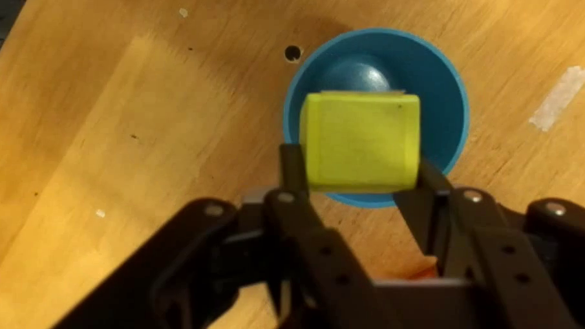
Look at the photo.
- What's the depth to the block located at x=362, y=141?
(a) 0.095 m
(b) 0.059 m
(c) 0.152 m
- (c) 0.152 m
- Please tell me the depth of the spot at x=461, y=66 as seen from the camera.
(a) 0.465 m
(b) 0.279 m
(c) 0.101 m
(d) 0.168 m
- (b) 0.279 m
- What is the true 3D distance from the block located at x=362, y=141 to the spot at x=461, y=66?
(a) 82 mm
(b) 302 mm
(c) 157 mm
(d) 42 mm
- (c) 157 mm
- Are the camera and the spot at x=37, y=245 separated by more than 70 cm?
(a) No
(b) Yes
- (a) No
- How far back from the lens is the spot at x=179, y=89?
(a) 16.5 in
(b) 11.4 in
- (b) 11.4 in
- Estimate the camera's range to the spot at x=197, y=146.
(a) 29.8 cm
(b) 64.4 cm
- (a) 29.8 cm
